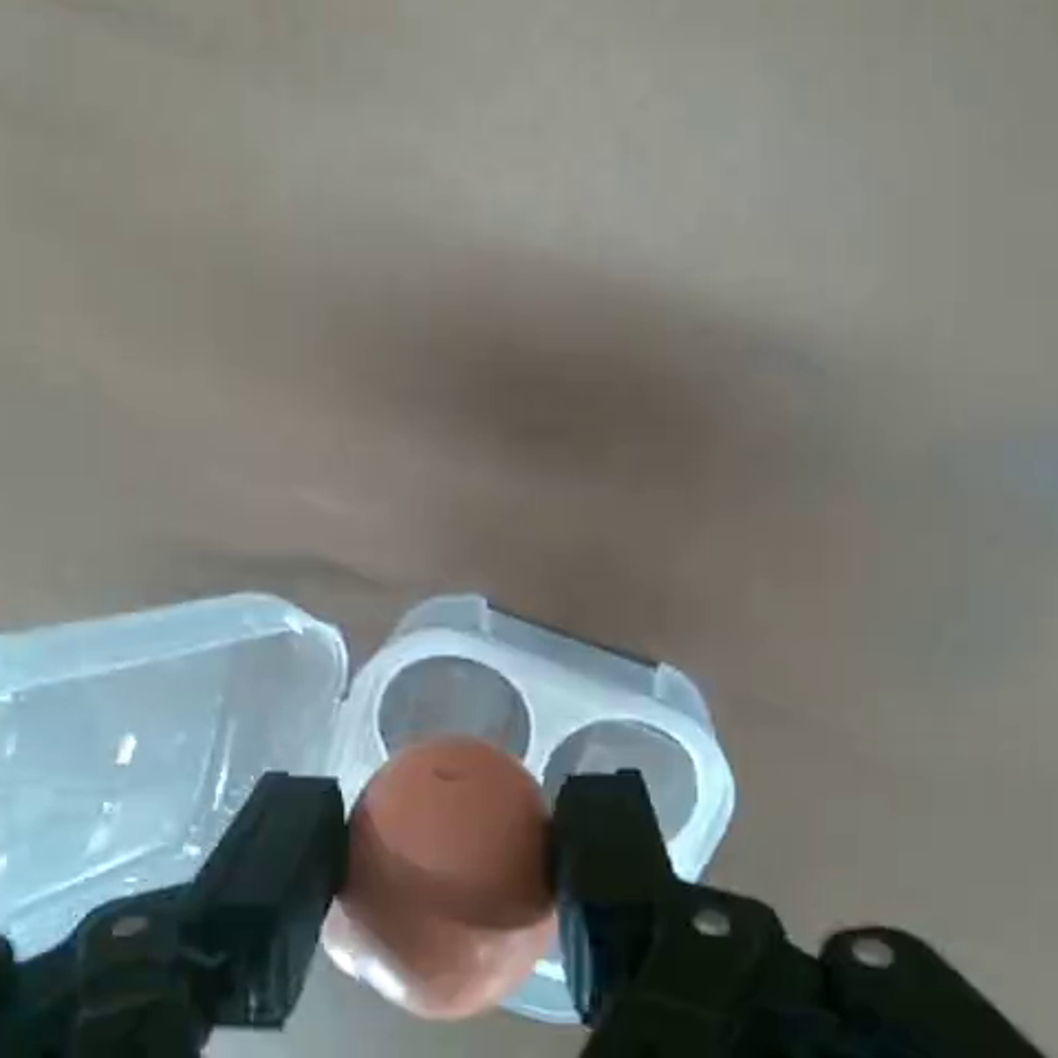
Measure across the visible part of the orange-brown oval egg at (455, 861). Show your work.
Real span ≈ 4.2 cm
Endpoints: (420, 1014), (483, 744)
Span in the image = √((483 − 420)² + (1014 − 744)²) = 277 px
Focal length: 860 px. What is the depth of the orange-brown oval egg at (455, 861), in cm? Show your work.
Distance = focal length × real span ÷ span in the image = 860 × 4.2 ÷ 277 = 13.0 cm
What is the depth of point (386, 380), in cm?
22.6
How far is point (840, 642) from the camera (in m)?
0.235
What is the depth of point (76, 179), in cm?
21.8
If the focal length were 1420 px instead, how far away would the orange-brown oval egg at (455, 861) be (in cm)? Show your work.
Distance = focal length × real span ÷ span in the image = 1420 × 4.2 ÷ 277 = 21.5 cm
